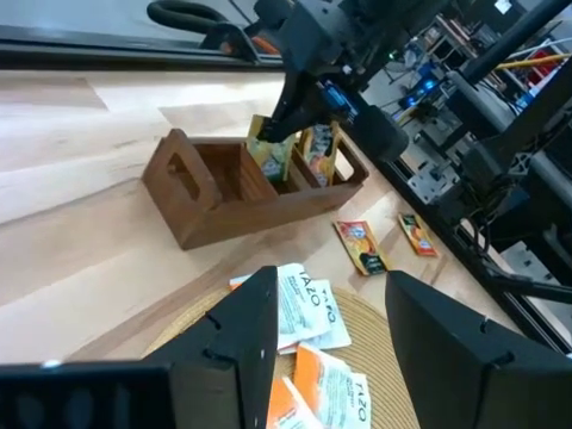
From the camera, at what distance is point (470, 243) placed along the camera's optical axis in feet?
2.100

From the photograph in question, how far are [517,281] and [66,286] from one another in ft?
2.003

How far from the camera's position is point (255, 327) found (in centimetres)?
7.2

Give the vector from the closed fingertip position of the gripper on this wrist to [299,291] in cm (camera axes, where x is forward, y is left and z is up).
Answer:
(22.8, 0.3, -4.7)

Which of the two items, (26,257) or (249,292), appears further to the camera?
(26,257)

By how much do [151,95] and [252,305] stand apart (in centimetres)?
38.7

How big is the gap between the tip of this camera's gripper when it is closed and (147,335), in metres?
0.191

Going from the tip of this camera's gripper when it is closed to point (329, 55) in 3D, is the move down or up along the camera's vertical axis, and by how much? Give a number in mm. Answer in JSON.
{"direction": "up", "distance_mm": 139}

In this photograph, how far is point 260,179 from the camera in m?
0.361

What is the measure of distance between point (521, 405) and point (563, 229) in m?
1.008

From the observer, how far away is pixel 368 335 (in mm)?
381

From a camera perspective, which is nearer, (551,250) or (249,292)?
(249,292)

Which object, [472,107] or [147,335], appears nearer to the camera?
[147,335]

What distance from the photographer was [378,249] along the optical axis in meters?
0.490

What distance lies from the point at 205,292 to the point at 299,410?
0.112 m

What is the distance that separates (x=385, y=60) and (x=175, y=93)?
0.783 ft

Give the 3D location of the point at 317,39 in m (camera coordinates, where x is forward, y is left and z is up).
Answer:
(0.281, -0.023, 0.127)

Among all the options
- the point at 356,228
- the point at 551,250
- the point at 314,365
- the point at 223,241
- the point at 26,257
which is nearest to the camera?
the point at 26,257

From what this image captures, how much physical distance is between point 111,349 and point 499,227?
0.950 meters

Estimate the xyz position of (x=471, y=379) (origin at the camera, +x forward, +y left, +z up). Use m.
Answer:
(0.063, -0.031, -0.028)

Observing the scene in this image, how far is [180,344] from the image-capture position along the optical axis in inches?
2.55

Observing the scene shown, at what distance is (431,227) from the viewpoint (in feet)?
2.083

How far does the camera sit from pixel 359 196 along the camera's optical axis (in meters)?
0.555

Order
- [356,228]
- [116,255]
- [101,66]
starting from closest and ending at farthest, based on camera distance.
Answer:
1. [116,255]
2. [101,66]
3. [356,228]

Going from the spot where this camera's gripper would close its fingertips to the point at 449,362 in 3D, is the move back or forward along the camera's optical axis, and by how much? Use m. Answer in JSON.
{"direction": "back", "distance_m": 0.040}

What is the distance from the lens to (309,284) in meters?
0.344

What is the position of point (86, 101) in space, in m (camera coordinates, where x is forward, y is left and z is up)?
(0.353, 0.179, 0.101)
